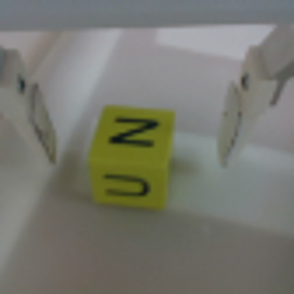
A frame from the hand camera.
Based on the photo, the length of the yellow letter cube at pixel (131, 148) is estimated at 4.7 centimeters.
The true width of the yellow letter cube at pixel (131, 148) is 3.3 centimeters.
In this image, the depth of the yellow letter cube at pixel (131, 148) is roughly 16.2 centimeters.
